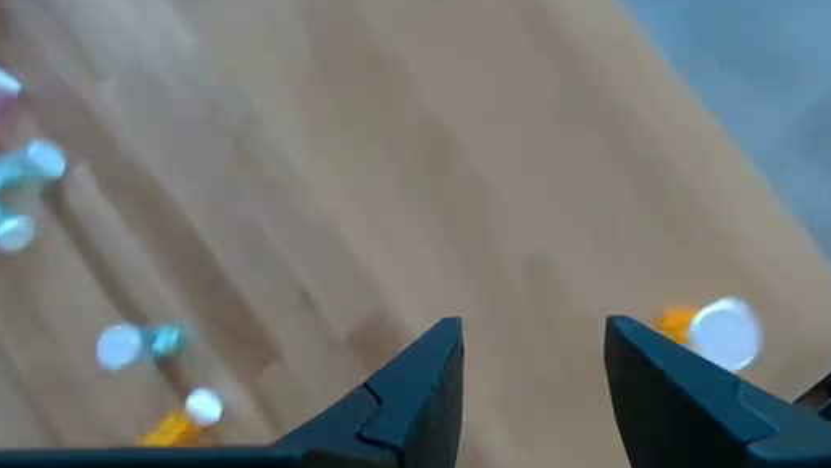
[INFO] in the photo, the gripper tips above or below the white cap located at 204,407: Above.
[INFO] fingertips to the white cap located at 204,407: Left by 23 cm, then down by 20 cm, then forward by 24 cm.
